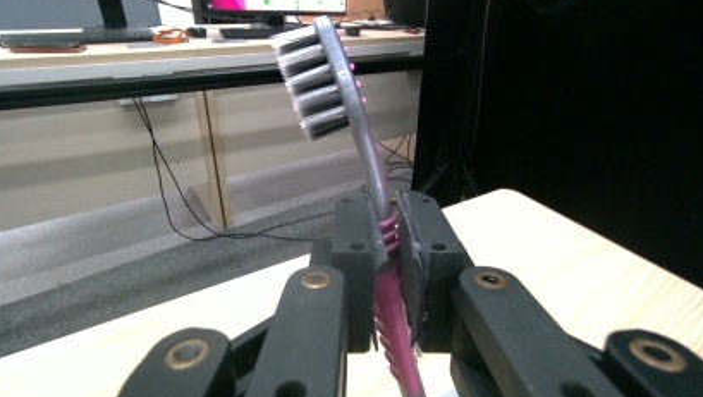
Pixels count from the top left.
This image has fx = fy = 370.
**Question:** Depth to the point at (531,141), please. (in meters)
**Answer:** 1.354 m

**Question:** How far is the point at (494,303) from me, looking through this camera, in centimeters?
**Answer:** 6.5 cm

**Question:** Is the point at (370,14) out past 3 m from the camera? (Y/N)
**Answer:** N

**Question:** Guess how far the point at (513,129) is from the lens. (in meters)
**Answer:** 1.419 m

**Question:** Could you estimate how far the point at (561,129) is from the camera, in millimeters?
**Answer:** 1242 mm

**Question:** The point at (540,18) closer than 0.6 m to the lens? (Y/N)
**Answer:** N

